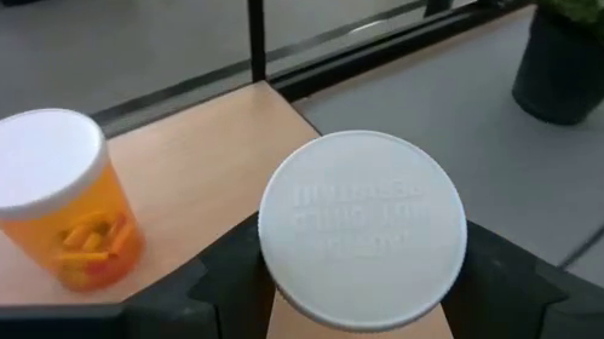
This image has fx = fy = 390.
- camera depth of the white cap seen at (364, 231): 7.3 cm
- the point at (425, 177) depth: 7.9 cm
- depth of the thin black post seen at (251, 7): 22.7 cm
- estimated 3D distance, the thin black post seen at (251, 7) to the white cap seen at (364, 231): 19.1 cm
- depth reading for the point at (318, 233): 7.4 cm
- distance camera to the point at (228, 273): 6.9 cm
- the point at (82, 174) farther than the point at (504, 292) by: 6.1 cm
